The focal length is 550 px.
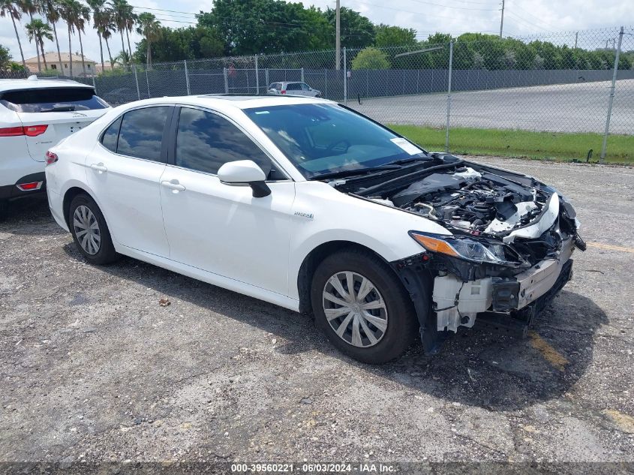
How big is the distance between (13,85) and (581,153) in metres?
9.98

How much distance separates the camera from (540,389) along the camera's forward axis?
10.7 feet

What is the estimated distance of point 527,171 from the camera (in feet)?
31.3

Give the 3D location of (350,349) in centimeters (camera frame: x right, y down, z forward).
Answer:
(22, 73, 361)

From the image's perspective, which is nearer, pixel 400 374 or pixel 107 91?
pixel 400 374

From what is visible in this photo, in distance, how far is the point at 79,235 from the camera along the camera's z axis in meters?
5.52

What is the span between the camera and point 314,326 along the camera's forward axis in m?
4.18

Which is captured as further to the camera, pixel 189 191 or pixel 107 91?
pixel 107 91

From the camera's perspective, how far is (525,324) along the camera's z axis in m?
3.33

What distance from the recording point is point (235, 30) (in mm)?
67000

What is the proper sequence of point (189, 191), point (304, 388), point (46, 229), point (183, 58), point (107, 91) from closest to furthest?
point (304, 388)
point (189, 191)
point (46, 229)
point (107, 91)
point (183, 58)

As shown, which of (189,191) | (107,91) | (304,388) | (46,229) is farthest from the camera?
(107,91)

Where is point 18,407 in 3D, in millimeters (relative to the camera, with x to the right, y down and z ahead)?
(-1780, 1015, 3283)

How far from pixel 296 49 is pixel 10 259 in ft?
219

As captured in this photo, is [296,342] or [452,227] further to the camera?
[296,342]

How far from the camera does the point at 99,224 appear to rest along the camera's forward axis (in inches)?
205

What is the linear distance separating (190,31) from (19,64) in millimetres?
20659

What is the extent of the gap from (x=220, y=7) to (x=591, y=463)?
71892 mm

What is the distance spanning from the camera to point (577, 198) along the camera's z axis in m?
7.53

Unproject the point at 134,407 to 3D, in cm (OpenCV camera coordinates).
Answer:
(-107, 100, 324)

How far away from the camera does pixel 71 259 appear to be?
582cm

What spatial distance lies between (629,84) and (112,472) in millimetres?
25127

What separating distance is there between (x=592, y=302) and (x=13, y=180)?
253 inches
